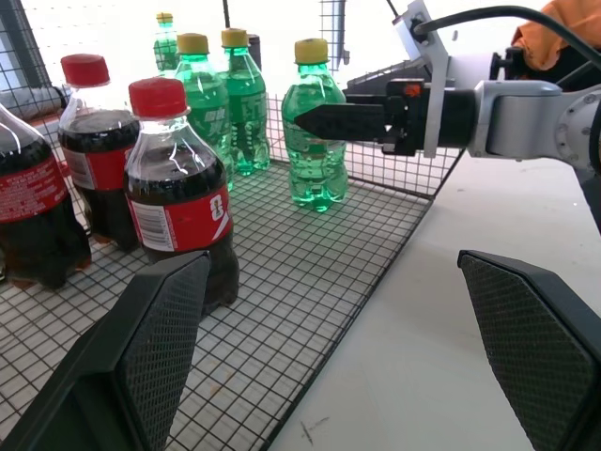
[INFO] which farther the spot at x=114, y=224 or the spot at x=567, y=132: spot at x=114, y=224
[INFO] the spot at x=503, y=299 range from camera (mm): 82
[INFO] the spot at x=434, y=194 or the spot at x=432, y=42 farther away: spot at x=434, y=194
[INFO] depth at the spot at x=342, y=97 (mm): 313
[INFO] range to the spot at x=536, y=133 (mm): 255
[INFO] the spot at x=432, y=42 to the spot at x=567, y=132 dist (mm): 111
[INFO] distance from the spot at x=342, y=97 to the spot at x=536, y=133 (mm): 148
